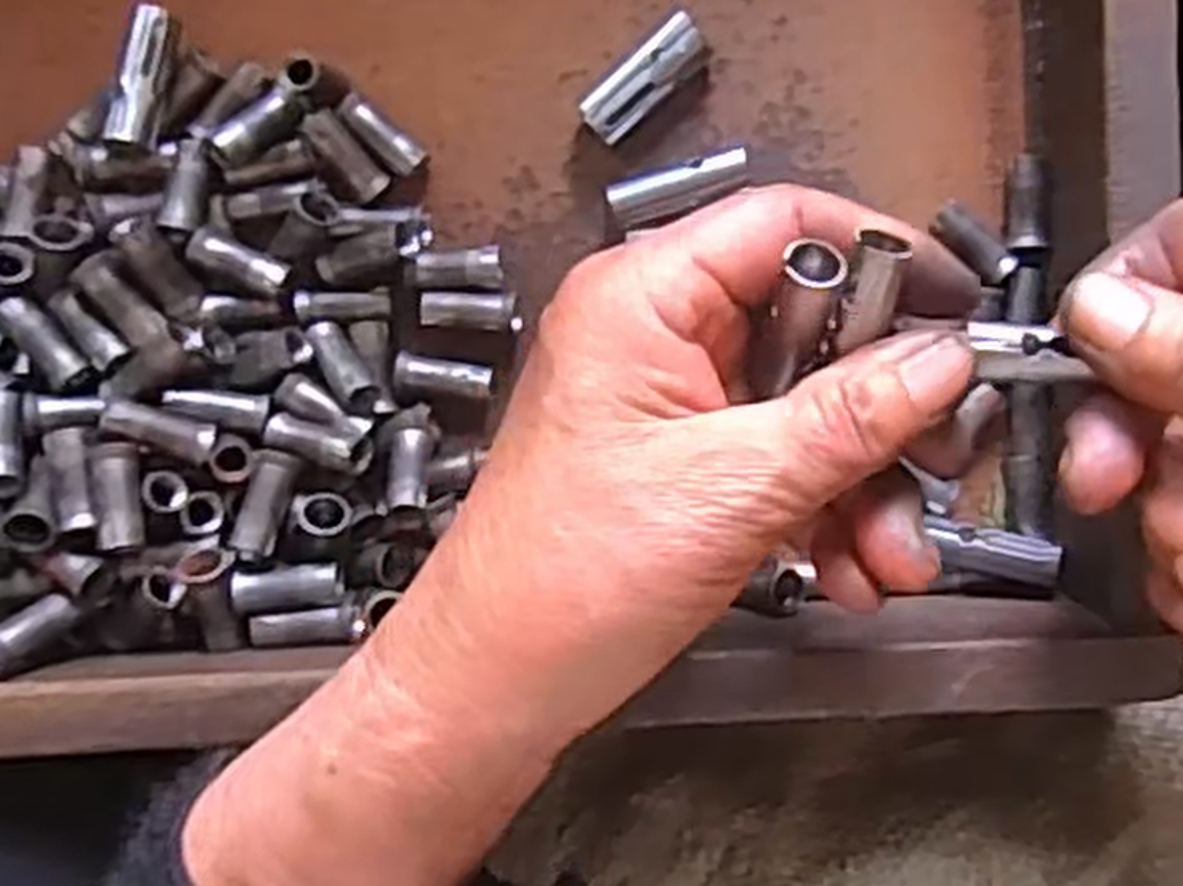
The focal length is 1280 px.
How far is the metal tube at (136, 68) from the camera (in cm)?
32.0
